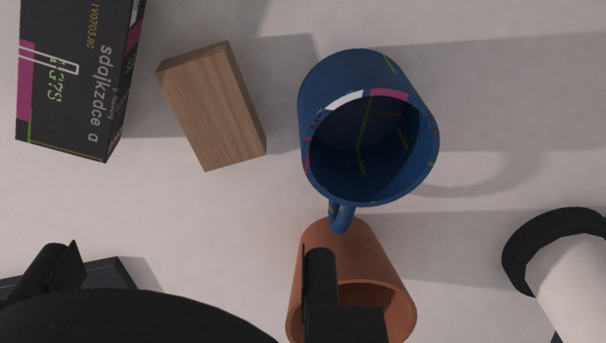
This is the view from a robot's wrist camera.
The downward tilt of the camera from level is 56°.
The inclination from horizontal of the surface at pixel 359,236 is 80°.
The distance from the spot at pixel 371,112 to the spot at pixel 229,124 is 9.3cm.
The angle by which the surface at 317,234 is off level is 80°.
